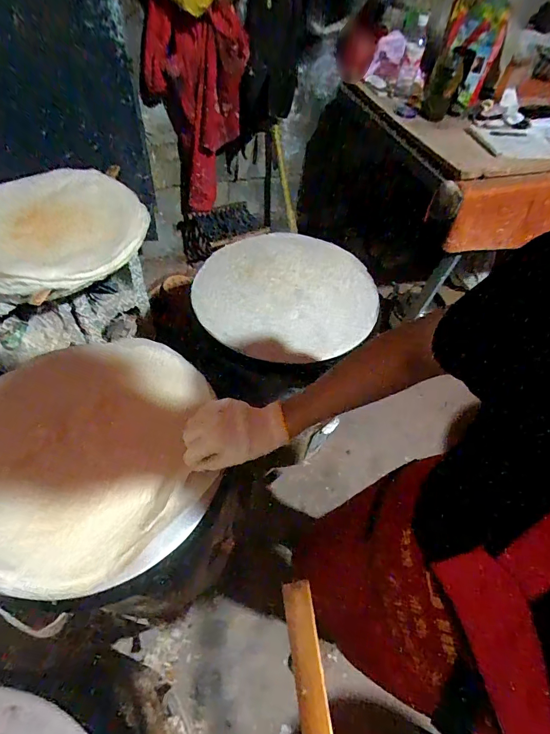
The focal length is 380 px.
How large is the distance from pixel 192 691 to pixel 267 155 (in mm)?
1961

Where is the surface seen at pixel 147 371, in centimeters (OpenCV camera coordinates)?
(-20.6, 0.9, 61.5)

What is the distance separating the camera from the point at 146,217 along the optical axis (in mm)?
895

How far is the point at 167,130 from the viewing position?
1.566 meters

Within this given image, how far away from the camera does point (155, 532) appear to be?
0.461 metres

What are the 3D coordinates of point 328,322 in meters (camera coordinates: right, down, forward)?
(0.104, -0.085, 0.739)

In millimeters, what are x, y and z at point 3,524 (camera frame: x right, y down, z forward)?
(-336, 197, 462)

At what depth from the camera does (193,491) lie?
0.493 meters

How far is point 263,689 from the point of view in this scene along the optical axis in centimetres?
99.2

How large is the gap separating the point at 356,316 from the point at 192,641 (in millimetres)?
999

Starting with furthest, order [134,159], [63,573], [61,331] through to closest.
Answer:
[134,159] → [61,331] → [63,573]

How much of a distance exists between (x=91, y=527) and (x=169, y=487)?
10.2 centimetres

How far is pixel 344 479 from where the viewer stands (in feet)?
4.645

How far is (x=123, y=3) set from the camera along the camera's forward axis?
1145 mm

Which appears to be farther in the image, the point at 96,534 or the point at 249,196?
the point at 249,196

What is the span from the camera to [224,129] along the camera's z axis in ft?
5.049

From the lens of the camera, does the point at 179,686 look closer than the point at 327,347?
No

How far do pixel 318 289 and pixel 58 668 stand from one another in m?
0.989

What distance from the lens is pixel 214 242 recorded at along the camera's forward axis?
185.7 cm

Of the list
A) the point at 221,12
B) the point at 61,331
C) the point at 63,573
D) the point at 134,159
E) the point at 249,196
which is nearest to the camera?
the point at 63,573

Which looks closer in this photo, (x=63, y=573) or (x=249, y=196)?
(x=63, y=573)

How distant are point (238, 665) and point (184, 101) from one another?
1.838m

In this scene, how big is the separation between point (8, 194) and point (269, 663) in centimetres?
137.8
